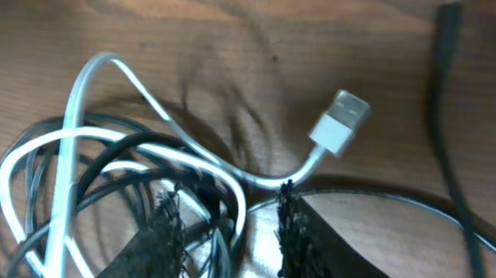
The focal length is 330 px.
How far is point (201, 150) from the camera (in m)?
0.168
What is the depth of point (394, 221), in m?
0.140
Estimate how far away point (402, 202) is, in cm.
14.0
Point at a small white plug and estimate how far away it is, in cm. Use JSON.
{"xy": [344, 117], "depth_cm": 14.9}
